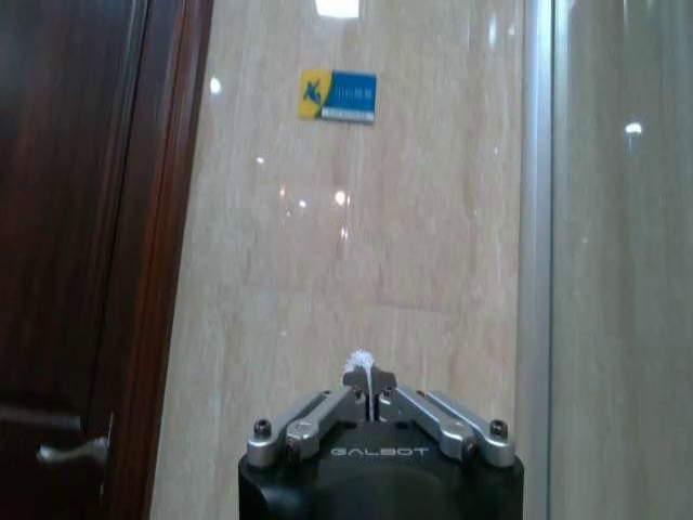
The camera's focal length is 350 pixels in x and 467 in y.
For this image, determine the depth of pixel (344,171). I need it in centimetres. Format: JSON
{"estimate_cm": 53.7}
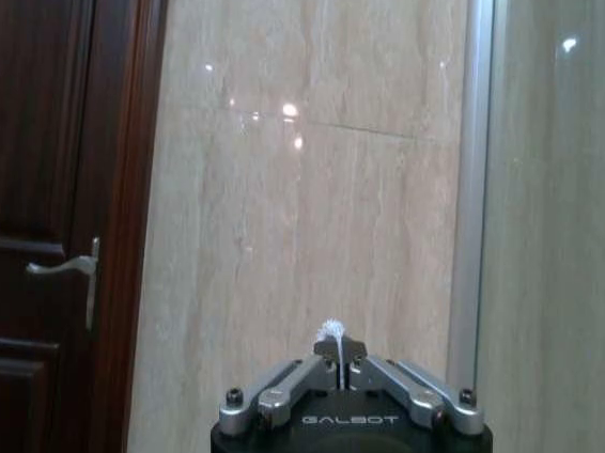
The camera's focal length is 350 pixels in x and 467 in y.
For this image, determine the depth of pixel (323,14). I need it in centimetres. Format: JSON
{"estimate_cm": 58.7}
